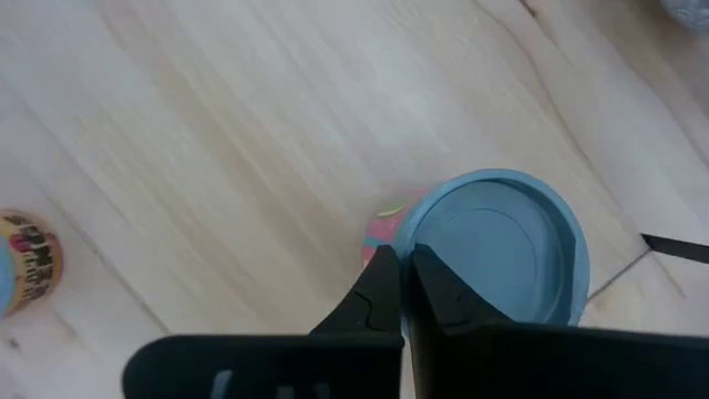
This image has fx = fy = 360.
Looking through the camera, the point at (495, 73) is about 21.6 centimetres away.
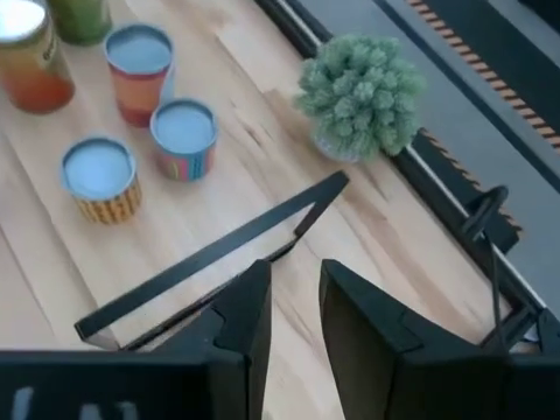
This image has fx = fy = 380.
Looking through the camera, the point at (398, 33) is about 200.8 centimetres away.
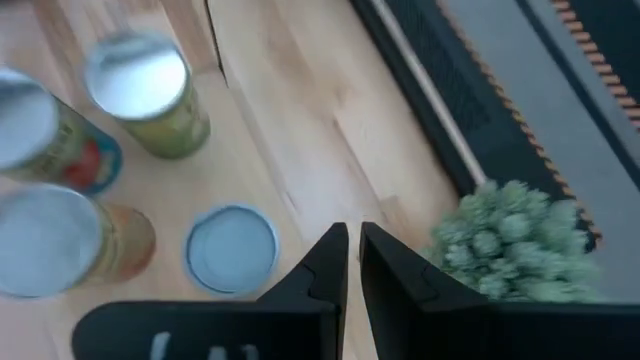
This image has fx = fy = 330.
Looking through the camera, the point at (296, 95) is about 39.3 centimetres away.
